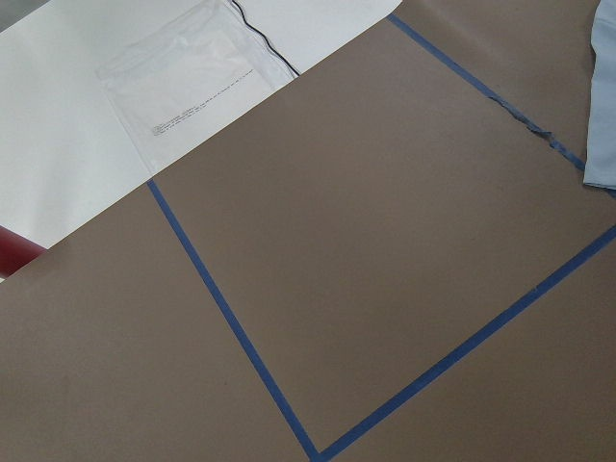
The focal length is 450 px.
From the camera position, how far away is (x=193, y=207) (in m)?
0.56

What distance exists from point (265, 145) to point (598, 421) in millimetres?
454

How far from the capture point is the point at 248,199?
0.55 m

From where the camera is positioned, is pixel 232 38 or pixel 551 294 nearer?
pixel 551 294

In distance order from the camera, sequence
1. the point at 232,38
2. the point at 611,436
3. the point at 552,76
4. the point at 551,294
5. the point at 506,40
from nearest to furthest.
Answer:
1. the point at 611,436
2. the point at 551,294
3. the point at 552,76
4. the point at 506,40
5. the point at 232,38

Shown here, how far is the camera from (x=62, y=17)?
95.0 cm

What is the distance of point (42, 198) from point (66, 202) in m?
0.05

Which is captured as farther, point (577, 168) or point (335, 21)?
point (335, 21)

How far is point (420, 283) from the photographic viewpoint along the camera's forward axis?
1.525 feet

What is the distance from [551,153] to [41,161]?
80.1 centimetres

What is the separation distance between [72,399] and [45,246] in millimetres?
319

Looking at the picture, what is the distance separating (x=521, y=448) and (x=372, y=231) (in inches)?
9.73

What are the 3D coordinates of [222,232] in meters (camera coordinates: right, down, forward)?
(-0.103, -0.002, 0.537)

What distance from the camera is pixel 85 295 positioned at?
21.26 inches

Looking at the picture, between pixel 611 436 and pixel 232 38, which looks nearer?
pixel 611 436

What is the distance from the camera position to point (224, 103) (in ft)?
2.48

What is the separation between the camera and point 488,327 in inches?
17.11

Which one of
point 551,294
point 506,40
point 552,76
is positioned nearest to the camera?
point 551,294

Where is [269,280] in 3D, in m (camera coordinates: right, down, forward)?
(-0.043, 0.052, 0.500)

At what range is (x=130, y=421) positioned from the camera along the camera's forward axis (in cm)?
46.8

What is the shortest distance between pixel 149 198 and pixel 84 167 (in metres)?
0.27

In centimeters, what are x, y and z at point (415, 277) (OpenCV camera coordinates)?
(11.2, 4.6, 46.9)

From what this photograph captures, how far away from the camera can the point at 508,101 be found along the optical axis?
53.0 centimetres
